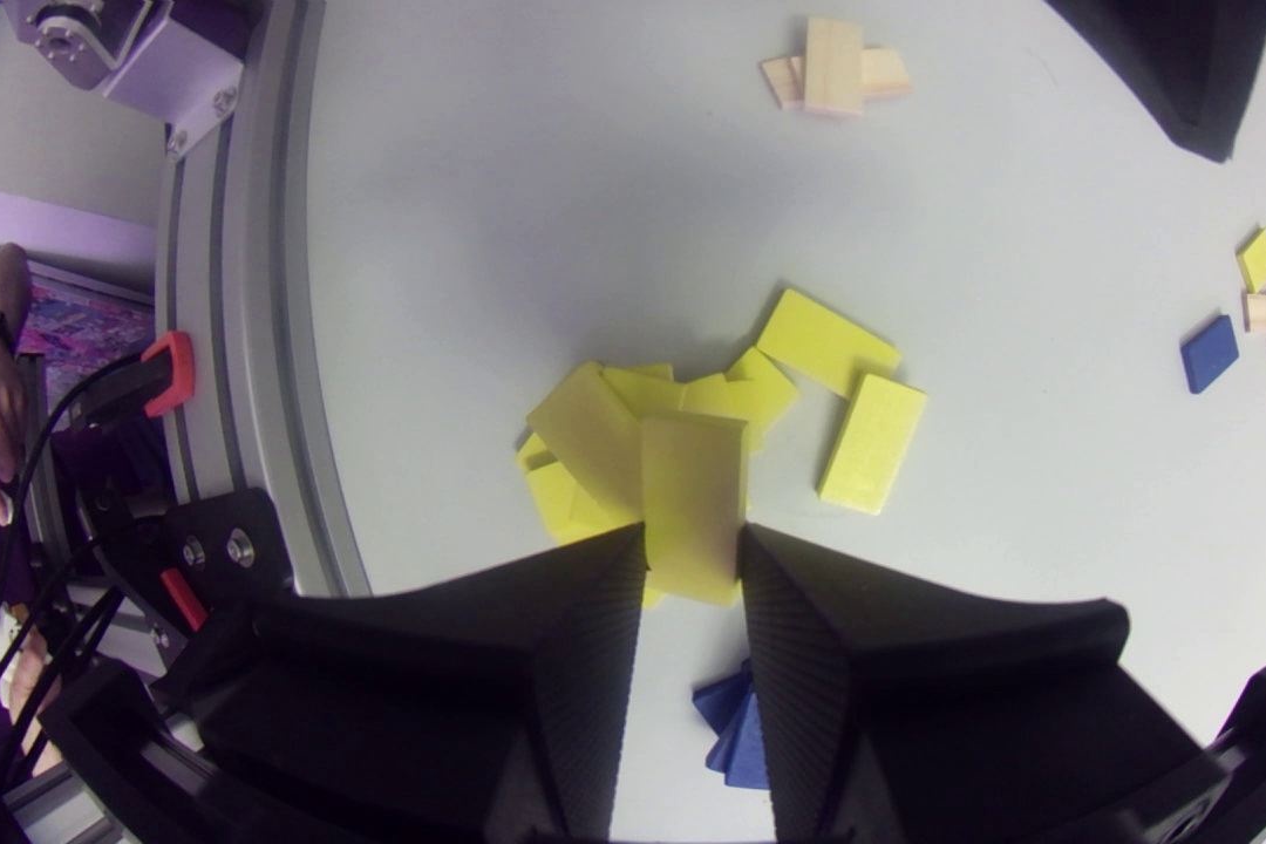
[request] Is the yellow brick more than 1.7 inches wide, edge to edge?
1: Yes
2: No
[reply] 2: No
